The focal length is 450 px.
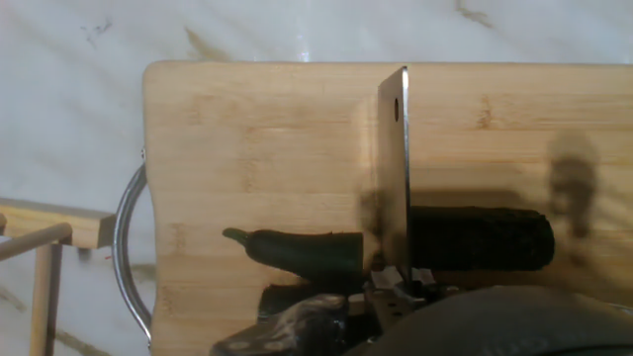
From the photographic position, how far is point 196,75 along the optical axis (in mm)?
266

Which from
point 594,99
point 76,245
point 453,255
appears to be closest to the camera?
point 453,255

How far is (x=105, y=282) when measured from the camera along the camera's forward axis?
296 millimetres

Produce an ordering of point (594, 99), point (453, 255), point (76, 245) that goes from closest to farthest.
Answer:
1. point (453, 255)
2. point (594, 99)
3. point (76, 245)

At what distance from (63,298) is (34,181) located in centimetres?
8.0

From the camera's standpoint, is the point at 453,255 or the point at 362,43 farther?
the point at 362,43

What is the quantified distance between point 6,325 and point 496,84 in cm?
35.2

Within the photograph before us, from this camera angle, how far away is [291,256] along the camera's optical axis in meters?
0.25

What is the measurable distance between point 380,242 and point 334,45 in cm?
12.5

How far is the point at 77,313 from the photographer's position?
0.30 meters

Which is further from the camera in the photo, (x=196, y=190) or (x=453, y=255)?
(x=196, y=190)

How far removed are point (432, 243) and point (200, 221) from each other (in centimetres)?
13.9

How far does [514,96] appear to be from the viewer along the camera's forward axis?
26.1 centimetres

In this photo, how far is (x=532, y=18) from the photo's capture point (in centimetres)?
27.6

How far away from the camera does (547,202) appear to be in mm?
265

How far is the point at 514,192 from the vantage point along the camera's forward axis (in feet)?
0.87

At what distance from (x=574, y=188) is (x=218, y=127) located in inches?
8.40

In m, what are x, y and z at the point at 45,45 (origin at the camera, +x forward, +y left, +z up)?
(0.288, 0.178, 0.087)

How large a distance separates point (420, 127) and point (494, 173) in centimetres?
5.1

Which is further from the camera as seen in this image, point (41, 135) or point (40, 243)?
point (41, 135)

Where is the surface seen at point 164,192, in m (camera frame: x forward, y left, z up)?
(0.273, 0.096, -0.007)

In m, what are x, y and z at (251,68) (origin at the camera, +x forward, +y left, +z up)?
(0.264, 0.042, 0.066)

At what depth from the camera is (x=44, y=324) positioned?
0.30 metres
